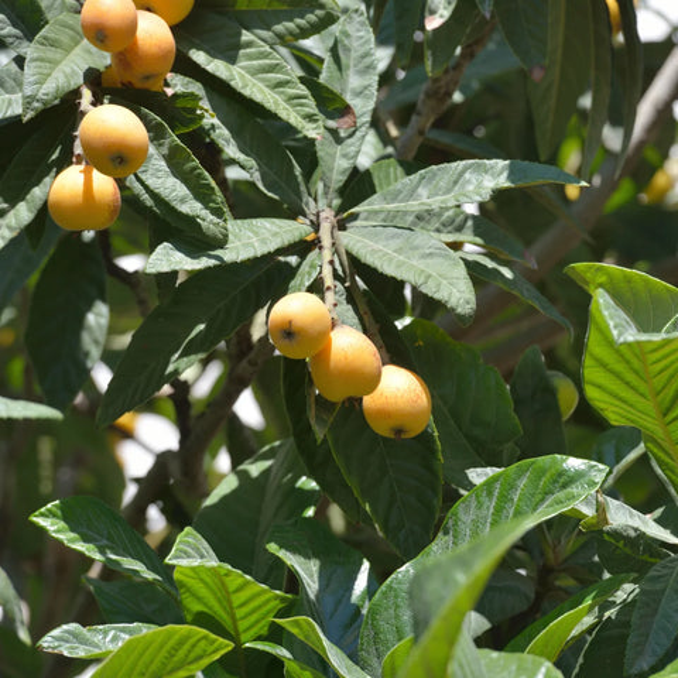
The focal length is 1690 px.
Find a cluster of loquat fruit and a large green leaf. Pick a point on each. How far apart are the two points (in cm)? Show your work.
Cluster of loquat fruit: pixel (349, 366), depth: about 86.7 cm
Large green leaf: pixel (473, 521), depth: about 87.8 cm
Difference across the image: about 10.4 cm
Depth difference = 87.8 - 86.7 = 1.1 cm
Distance = sqrt(difference across the image^2 + depth difference^2) = sqrt(10.4^2 + 1.1^2) = 10.5 cm
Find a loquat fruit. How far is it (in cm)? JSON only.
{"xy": [146, 54], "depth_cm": 90.9}
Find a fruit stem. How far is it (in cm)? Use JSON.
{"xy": [360, 302], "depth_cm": 95.1}
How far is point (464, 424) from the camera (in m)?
1.044
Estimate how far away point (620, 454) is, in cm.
110.7
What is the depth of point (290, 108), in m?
0.953
